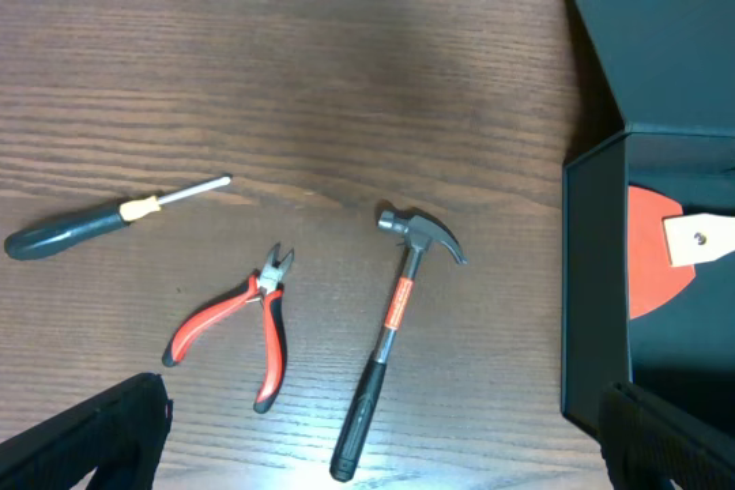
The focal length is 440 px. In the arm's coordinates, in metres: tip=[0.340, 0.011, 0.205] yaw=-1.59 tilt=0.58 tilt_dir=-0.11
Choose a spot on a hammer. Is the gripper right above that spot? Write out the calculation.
Hammer: pixel (419, 232)
Going straight down, the gripper lands at: (366, 330)
Error right in the image ≈ 0.036 m
Error up in the image ≈ 0.069 m
Image right, in the arm's axes = (cos(yaw), sin(yaw)) = (cos(-1.59), sin(-1.59)) = (-0.019, -1.000)
Image up, in the arm's axes = (-sin(yaw), cos(yaw)) = (1.000, -0.019)
Move = error right · image right + error up · image up = 0.036 · (-0.019, -1.000) + 0.069 · (1.000, -0.019) = (0.068, -0.037) m
Target = tip + move = (0.340, 0.011) + (0.068, -0.037) = (0.408, -0.026) m
Length of the move = √(0.068² + (-0.037)²) = 0.077 m
Lined up (within 0.02 m)? 0.077 ≥ 0.02, so no
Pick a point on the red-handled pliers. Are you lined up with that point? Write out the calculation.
Red-handled pliers: pixel (260, 287)
Going straight down, the gripper lands at: (366, 330)
Error right in the image ≈ -0.073 m
Error up in the image ≈ 0.030 m
Image right, in the arm's axes = (cos(yaw), sin(yaw)) = (cos(-1.59), sin(-1.59)) = (-0.019, -1.000)
Image up, in the arm's axes = (-sin(yaw), cos(yaw)) = (1.000, -0.019)
Move = error right · image right + error up · image up = -0.073 · (-0.019, -1.000) + 0.030 · (1.000, -0.019) = (0.031, 0.072) m
Target = tip + move = (0.340, 0.011) + (0.031, 0.072) = (0.371, 0.083) m
Length of the move = √(0.031² + 0.072²) = 0.078 m
Lined up (within 0.02 m)? 0.078 ≥ 0.02, so no
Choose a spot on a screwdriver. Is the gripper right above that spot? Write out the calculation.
Screwdriver: pixel (42, 240)
Going straight down, the gripper lands at: (366, 330)
Error right in the image ≈ -0.213 m
Error up in the image ≈ 0.058 m
Image right, in the arm's axes = (cos(yaw), sin(yaw)) = (cos(-1.59), sin(-1.59)) = (-0.019, -1.000)
Image up, in the arm's axes = (-sin(yaw), cos(yaw)) = (1.000, -0.019)
Move = error right · image right + error up · image up = -0.213 · (-0.019, -1.000) + 0.058 · (1.000, -0.019) = (0.062, 0.212) m
Target = tip + move = (0.340, 0.011) + (0.062, 0.212) = (0.402, 0.223) m
Length of the move = √(0.062² + 0.212²) = 0.221 m
Lined up (within 0.02 m)? 0.221 ≥ 0.02, so no
